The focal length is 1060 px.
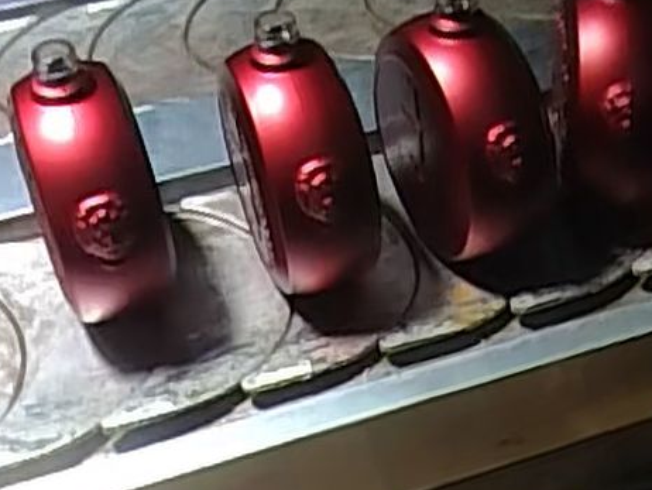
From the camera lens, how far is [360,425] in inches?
20.98

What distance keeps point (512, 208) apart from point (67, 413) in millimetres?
255

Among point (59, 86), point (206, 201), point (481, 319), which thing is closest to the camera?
point (59, 86)

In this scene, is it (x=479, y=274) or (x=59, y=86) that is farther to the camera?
(x=479, y=274)

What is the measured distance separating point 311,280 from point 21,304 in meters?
0.173

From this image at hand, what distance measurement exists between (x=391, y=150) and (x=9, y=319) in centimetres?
25.6

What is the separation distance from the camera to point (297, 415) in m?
0.534

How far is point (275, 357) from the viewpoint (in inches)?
22.55

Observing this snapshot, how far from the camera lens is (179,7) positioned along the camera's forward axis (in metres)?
0.883

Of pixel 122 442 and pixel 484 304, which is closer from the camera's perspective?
pixel 122 442

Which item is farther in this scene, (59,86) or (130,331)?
(130,331)

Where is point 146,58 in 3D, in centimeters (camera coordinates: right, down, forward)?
(-13.6, -14.1, 80.9)

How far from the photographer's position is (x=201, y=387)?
0.559 m

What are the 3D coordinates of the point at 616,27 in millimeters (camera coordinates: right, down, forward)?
(165, -124, 595)

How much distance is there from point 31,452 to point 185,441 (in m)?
0.078

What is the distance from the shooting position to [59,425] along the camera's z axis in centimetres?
55.0

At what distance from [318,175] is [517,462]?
200 millimetres

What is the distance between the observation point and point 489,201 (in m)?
0.561

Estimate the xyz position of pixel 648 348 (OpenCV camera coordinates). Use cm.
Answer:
(17.2, 5.5, 56.3)

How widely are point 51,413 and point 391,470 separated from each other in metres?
0.178

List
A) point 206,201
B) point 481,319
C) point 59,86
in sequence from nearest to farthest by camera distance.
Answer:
1. point 59,86
2. point 481,319
3. point 206,201

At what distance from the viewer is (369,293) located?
60.1cm

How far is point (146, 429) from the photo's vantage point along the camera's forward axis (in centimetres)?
53.7
